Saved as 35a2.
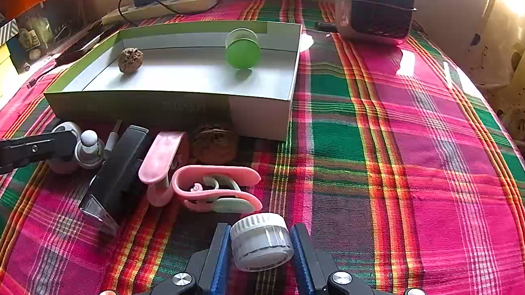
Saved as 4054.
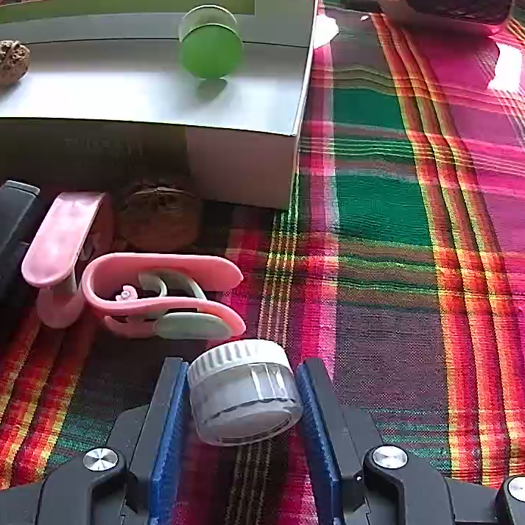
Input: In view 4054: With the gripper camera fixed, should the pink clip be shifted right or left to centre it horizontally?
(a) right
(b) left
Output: a
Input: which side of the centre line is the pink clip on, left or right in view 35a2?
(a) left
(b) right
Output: a
